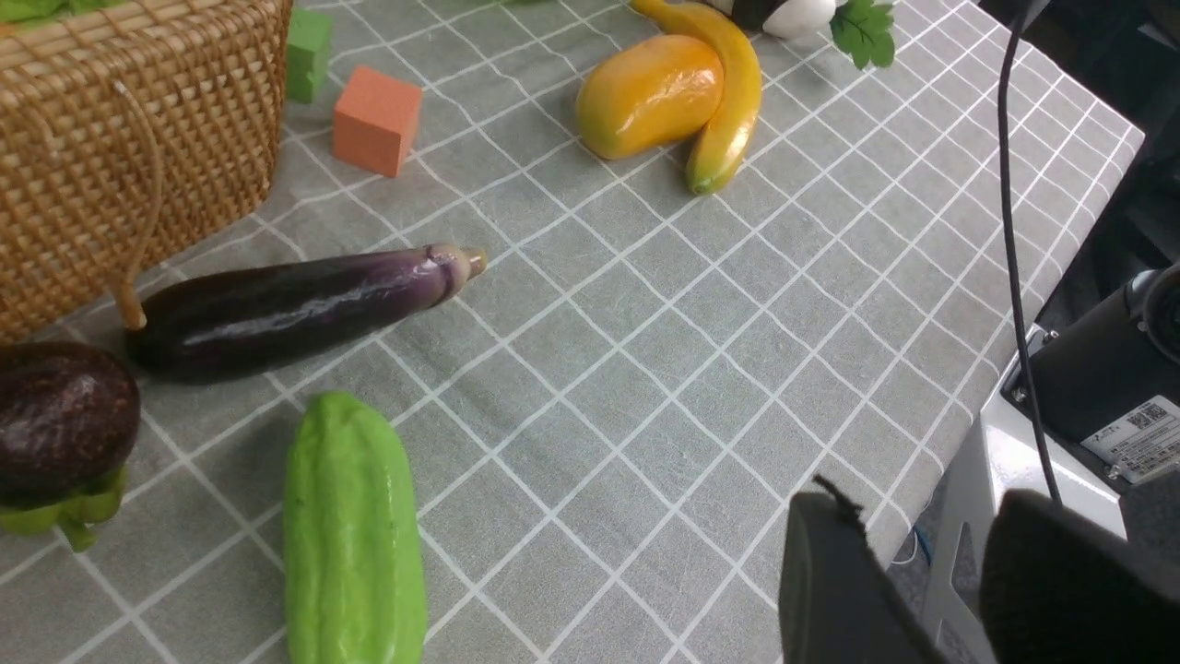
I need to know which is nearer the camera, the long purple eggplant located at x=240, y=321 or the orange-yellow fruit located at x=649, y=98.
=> the long purple eggplant
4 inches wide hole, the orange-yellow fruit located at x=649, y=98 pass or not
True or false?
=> true
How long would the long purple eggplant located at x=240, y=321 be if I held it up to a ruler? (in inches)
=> approx. 5.9 inches
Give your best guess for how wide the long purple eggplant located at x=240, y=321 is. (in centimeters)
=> approx. 3.9 centimeters
